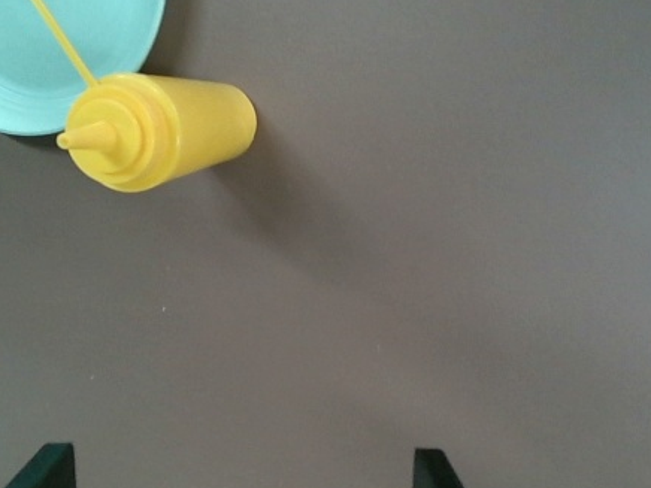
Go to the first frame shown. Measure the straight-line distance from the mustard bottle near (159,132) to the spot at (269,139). approximately 14.3 cm
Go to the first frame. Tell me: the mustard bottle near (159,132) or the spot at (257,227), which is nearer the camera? the mustard bottle near (159,132)
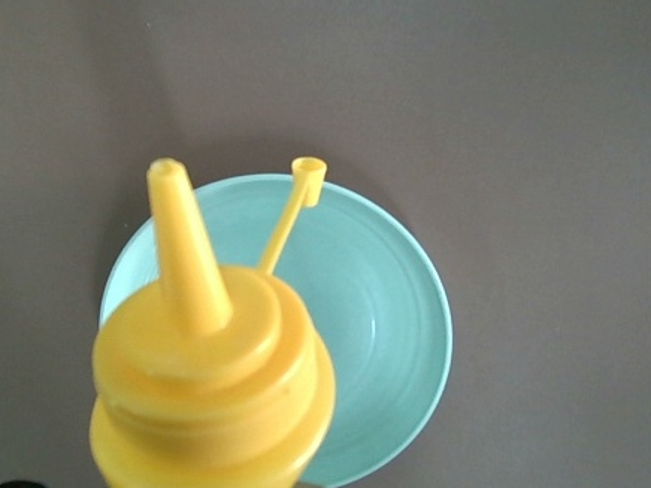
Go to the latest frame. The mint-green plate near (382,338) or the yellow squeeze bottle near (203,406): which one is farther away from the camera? the mint-green plate
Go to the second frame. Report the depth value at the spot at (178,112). approximately 31.4 cm
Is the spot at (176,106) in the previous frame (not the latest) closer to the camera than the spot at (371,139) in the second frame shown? yes
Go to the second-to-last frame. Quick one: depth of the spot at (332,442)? approximately 39.4 cm
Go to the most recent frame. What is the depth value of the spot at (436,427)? approximately 37.2 cm
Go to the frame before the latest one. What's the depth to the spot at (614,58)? approximately 32.1 cm
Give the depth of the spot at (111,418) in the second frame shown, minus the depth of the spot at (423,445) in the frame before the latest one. -29.5 cm
